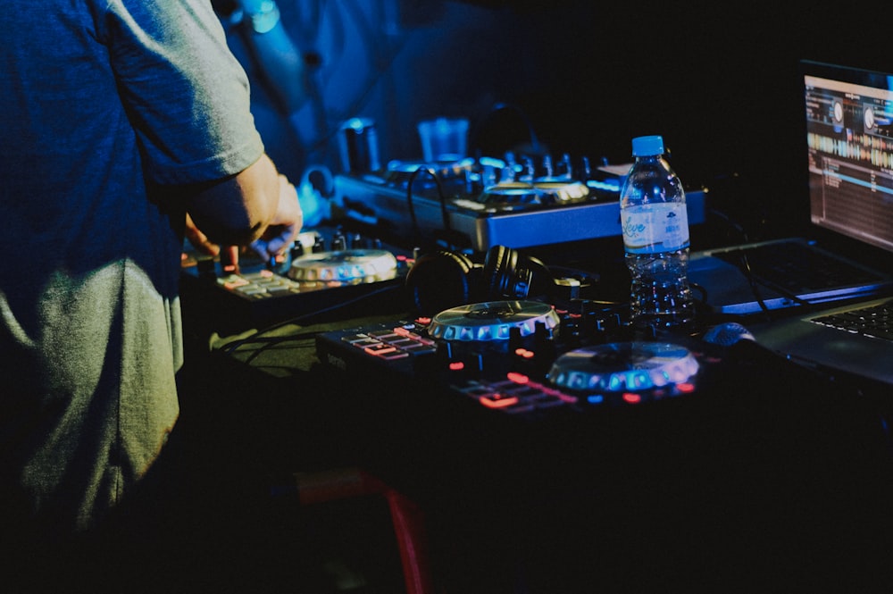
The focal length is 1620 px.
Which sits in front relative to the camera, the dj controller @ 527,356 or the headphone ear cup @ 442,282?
The dj controller, I think.
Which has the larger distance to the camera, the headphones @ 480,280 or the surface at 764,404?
The headphones @ 480,280, it's more distant.
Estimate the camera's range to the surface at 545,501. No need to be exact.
I'd say 144 cm.
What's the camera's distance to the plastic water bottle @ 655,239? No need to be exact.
Maybe 187 cm.
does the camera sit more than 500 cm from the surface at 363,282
nope
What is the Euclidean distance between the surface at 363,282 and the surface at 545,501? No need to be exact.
Just about 74 cm.
